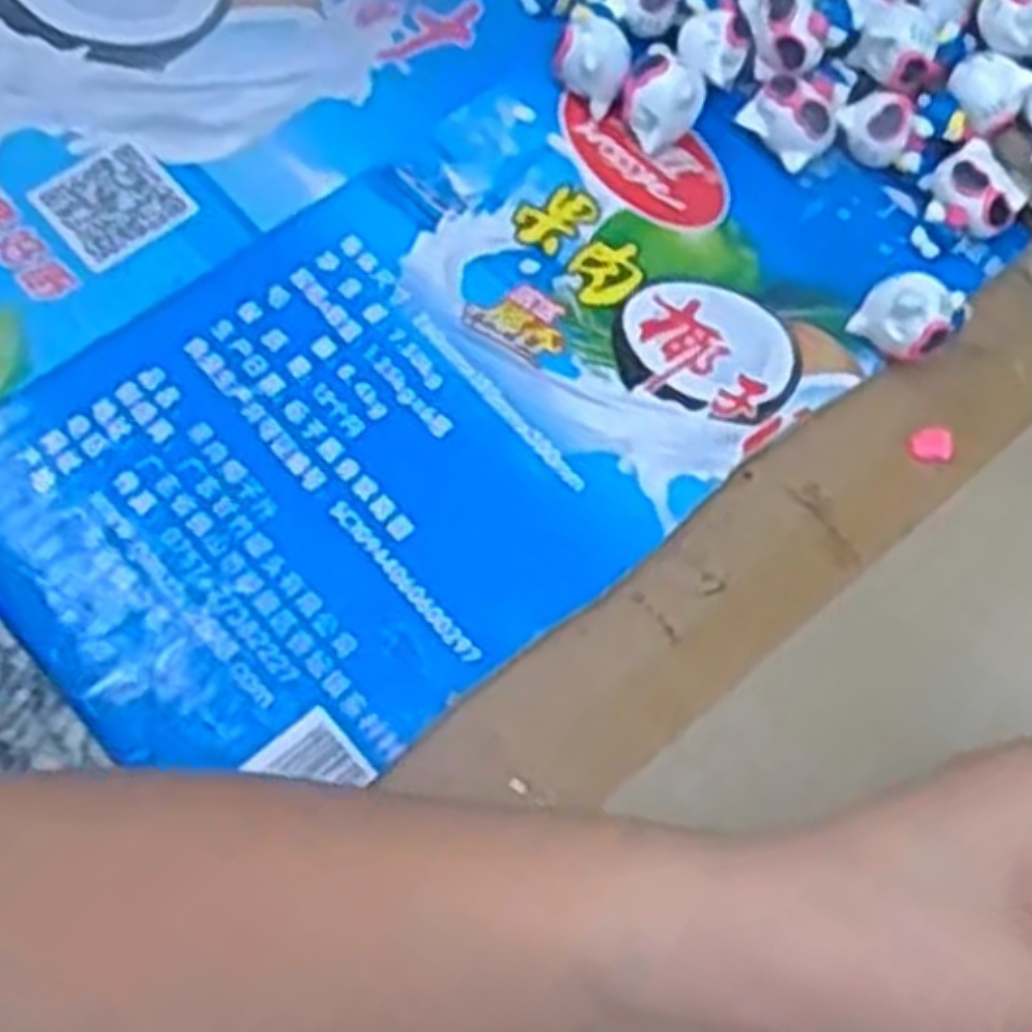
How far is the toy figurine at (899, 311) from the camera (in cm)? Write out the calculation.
Endpoints: (937, 278), (881, 360)
Actual size ~ 2.7 cm
Size in pixels = sqrt((937 - 881)**2 + (360 - 278)**2) = 99 px
Focal length ~ 1510 px
Distance = focal length * actual size / size in pixels = 1510 * 2.7 / 99 = 41.2 cm
